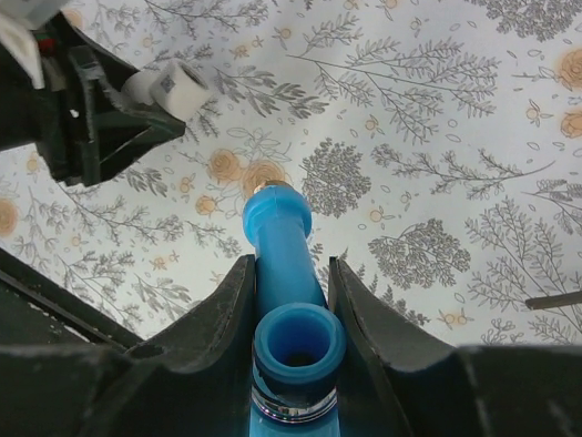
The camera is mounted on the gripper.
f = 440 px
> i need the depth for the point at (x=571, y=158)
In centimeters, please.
The point at (x=571, y=158) sits about 30.1 cm away.
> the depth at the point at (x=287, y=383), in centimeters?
It's about 9.7 cm away.
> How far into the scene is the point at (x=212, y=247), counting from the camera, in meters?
Looks like 0.384 m.
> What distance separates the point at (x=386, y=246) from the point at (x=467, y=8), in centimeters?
19.1 cm
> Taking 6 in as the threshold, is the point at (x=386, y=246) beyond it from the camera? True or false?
True
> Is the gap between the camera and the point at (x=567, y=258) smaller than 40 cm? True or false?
True
